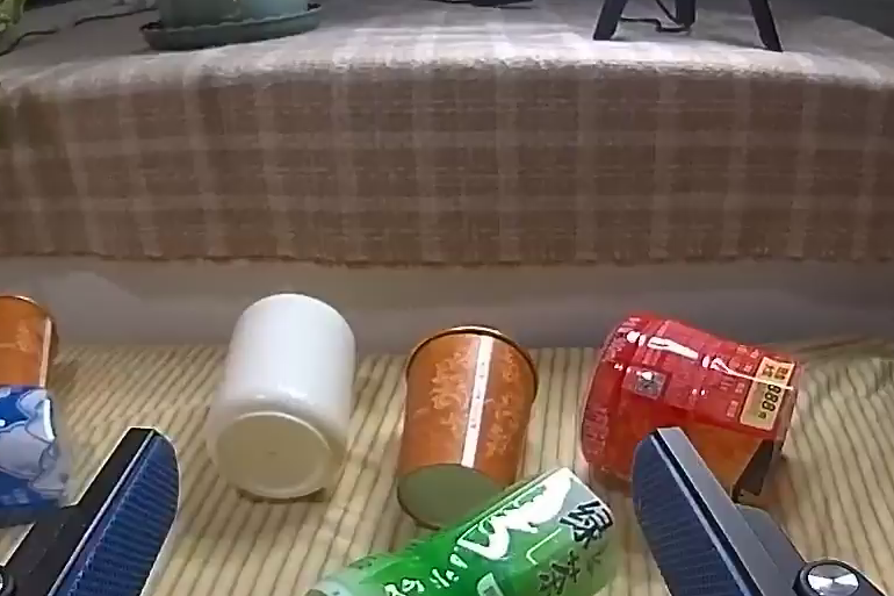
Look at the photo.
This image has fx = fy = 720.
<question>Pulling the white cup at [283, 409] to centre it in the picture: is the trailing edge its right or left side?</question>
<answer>left</answer>
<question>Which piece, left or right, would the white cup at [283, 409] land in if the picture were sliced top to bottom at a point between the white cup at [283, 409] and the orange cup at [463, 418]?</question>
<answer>left</answer>
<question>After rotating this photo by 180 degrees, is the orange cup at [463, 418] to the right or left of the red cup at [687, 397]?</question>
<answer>right</answer>
